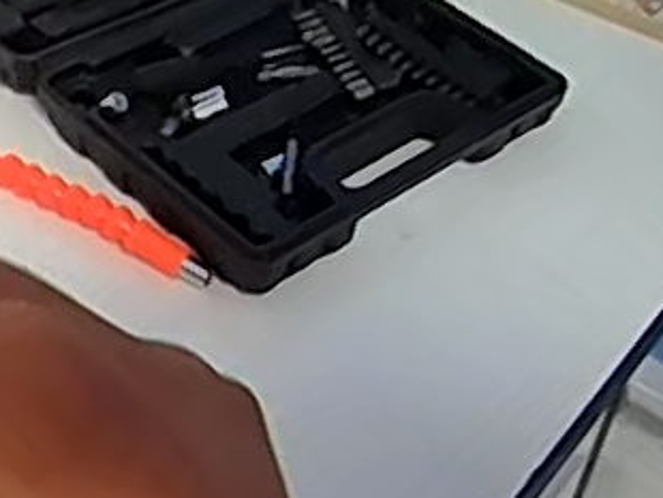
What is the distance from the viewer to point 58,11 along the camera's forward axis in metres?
0.68

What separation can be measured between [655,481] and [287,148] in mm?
896

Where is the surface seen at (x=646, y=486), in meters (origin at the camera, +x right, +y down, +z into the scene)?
(0.328, 0.247, 1.374)

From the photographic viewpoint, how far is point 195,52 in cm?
64.7

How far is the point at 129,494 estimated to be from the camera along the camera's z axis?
0.13 meters

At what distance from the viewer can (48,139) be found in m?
0.62

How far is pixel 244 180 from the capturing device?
0.59 m

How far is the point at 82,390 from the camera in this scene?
12.5 cm

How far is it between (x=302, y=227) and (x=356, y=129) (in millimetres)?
91

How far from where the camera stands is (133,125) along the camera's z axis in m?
0.61

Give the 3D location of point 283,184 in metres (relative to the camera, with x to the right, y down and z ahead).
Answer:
(-0.022, -0.029, 0.589)

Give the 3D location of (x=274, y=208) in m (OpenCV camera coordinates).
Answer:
(-0.025, -0.018, 0.576)

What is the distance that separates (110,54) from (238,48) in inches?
2.72

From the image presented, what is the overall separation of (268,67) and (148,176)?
0.370 feet

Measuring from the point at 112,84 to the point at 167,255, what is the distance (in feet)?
0.34

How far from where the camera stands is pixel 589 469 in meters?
1.40

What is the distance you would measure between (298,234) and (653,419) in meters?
0.94

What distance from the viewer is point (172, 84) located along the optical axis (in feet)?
2.09
